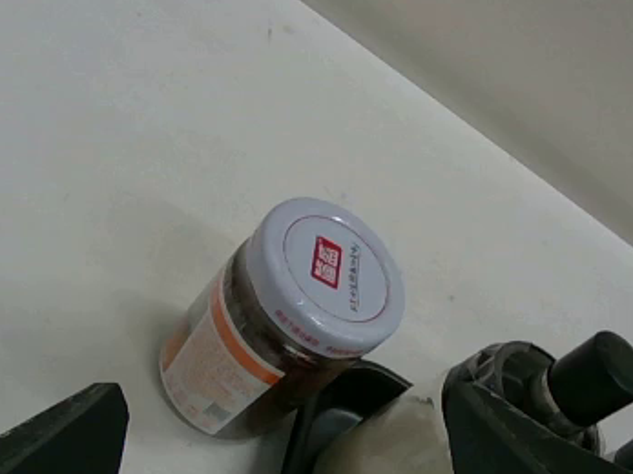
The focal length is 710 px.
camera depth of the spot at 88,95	370mm.
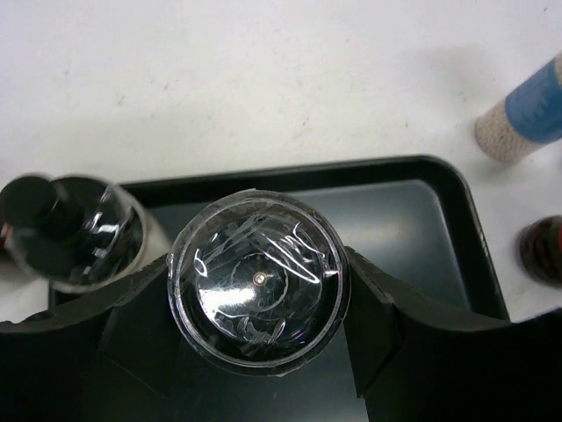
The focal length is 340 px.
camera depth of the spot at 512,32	386mm.
